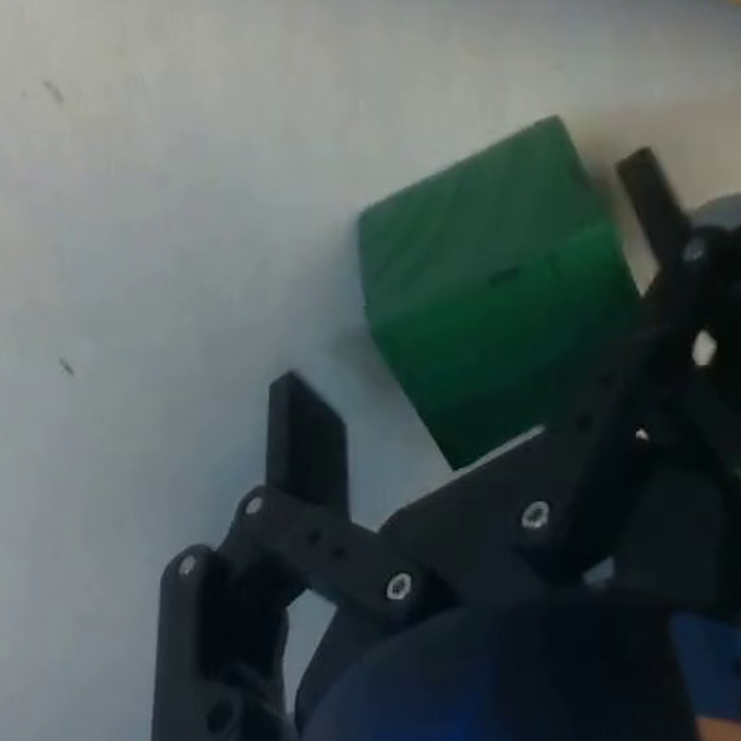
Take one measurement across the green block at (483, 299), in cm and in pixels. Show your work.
Real span ~ 5.0 cm
Opposite edges: (381, 356), (616, 227)
Span in pixels = sqrt((616 - 381)**2 + (356 - 227)**2) = 268 px
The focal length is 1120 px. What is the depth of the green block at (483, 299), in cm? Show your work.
Distance from the camera = focal length * real span / span in pixels = 1120 * 5.0 / 268 = 20.9 cm
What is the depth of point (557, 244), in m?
0.204
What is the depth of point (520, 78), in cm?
23.6
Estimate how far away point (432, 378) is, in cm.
22.3
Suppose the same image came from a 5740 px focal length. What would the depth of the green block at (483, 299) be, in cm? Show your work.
Distance from the camera = focal length * real span / span in pixels = 5740 * 5.0 / 268 = 107.1 cm
